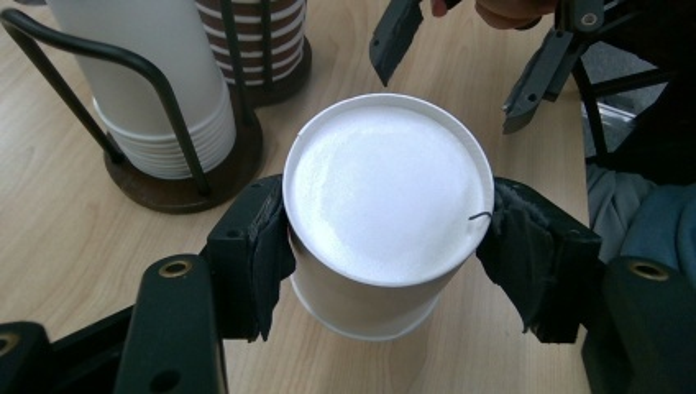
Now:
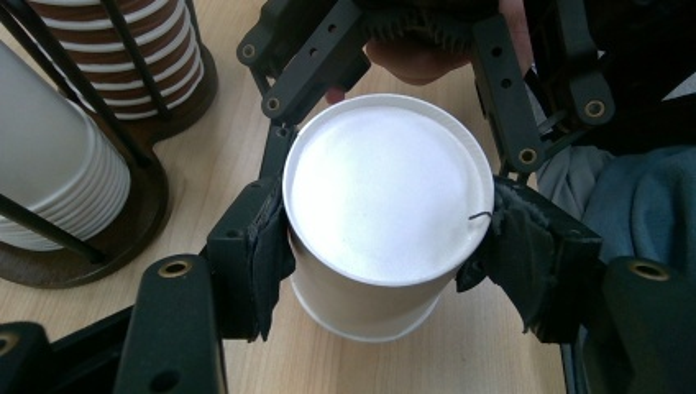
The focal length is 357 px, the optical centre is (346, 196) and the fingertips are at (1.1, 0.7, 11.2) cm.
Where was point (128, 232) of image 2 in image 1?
[231, 176]
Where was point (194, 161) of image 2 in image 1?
[285, 129]
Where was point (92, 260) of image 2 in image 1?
[201, 192]
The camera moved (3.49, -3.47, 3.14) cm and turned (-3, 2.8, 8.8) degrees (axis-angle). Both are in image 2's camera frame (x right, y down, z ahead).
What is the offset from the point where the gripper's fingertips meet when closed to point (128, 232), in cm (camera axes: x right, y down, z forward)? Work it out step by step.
Same point in image 1: (231, 176)
Lens distortion: small
With the camera's turn undone = (231, 176) rotated by (3, -2.8, -8.8) degrees = (208, 176)
Disparity in x = 208 - 128 = 80 px
Pixels from centre = 208 - 346 = -138 px
Depth = (focal length * move right - pixels from centre * move ahead) / disparity = (357 * 3.49 - (-138) * 3.14) / 80 = (1245.93 - (-433.32)) / 80 = 1679.25 / 80 = 21.0 cm
Right of the camera = (x - centre x) * depth / focal length = (128 - 346) * 21.0 / 357 = -12.8 cm
Down from the camera = (y - centre y) * depth / focal length = (232 - 196) * 21.0 / 357 = 2.1 cm
From the fingertips = (right, down, depth) - fingertips = (-12.8, 2.1, 21.0) - (1.1, 0.7, 11.2) = (-13.9, 1.4, 9.8) cm
Between the fingers? no
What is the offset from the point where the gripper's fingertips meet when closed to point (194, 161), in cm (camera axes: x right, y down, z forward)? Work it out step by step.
Same point in image 1: (285, 129)
Lens distortion: small
With the camera's turn undone = (285, 129) rotated by (3, -2.8, -8.8) degrees = (255, 120)
Disparity in x = 255 - 194 = 61 px
Pixels from centre = 255 - 346 = -91 px
Depth = (focal length * move right - pixels from centre * move ahead) / disparity = (357 * 3.49 - (-91) * 3.14) / 61 = (1245.93 - (-285.74)) / 61 = 1531.67 / 61 = 25.1 cm
Right of the camera = (x - centre x) * depth / focal length = (194 - 346) * 25.1 / 357 = -10.7 cm
Down from the camera = (y - centre y) * depth / focal length = (161 - 196) * 25.1 / 357 = -2.5 cm
From the fingertips = (right, down, depth) - fingertips = (-10.7, -2.5, 25.1) - (1.1, 0.7, 11.2) = (-11.8, -3.2, 13.9) cm
Between the fingers? no
